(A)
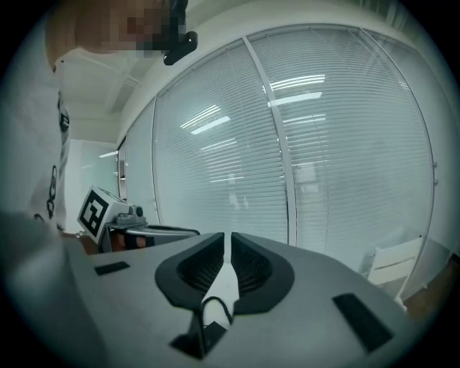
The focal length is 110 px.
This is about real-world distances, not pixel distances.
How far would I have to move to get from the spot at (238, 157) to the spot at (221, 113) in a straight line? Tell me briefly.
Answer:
Somewhere around 30.7 cm.
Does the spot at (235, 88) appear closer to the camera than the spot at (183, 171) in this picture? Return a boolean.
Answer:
True
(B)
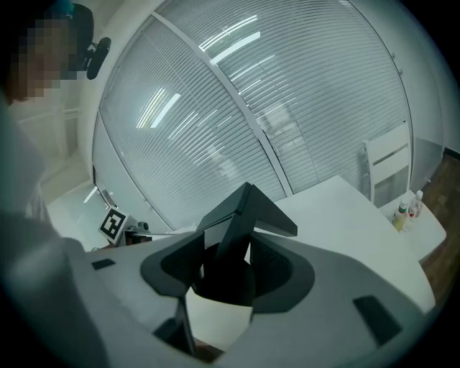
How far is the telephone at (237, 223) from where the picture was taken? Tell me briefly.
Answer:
That's 9.1 cm.
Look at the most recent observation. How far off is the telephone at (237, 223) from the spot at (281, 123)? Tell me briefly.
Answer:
I get 49.0 cm.
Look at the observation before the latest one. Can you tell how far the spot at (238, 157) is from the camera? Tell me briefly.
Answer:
55.8 cm from the camera.
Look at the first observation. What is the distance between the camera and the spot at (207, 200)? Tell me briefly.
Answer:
Roughly 65.6 cm.
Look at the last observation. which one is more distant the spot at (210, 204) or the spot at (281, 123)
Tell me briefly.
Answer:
The spot at (210, 204), by depth.
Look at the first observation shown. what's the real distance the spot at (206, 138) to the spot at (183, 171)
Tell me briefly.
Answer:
My estimate is 28.4 cm.
